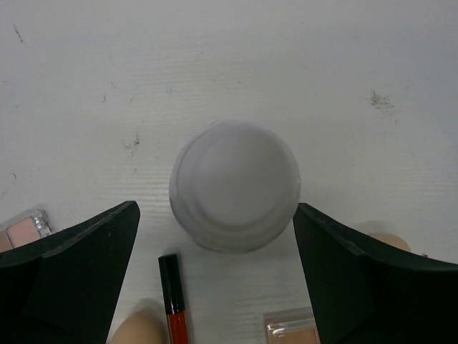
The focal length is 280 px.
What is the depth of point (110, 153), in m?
0.21
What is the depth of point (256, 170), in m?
0.20
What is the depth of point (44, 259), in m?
0.07
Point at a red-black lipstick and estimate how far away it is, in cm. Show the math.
Position in the image: (172, 297)
Edge pixels: (163, 301), (183, 298)
Apparent span = sqrt((183 - 163)^2 + (301 - 298)^2) = 20 px
Real span: about 1.3 cm
Distance = focal length * real span / apparent span = 280 * 1.3 / 20 = 18.2 cm
